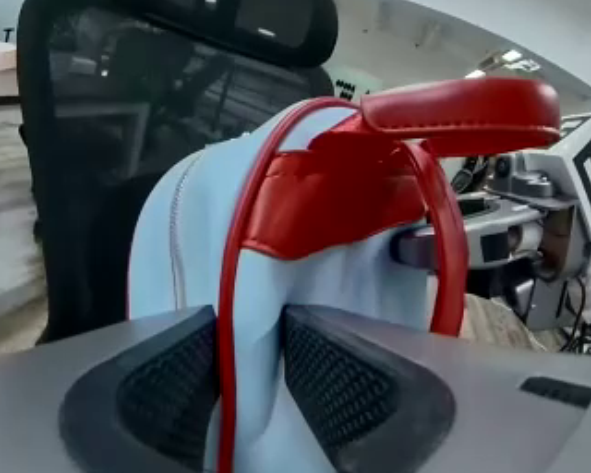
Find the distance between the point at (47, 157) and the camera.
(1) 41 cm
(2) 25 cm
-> (2) 25 cm
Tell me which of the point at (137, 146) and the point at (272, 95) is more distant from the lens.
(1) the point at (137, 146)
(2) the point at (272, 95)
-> (2) the point at (272, 95)
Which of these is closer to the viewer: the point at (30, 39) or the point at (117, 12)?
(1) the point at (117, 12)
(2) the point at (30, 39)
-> (2) the point at (30, 39)
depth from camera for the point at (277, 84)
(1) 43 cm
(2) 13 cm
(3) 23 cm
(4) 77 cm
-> (1) 43 cm
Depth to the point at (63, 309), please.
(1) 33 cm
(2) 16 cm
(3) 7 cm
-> (1) 33 cm
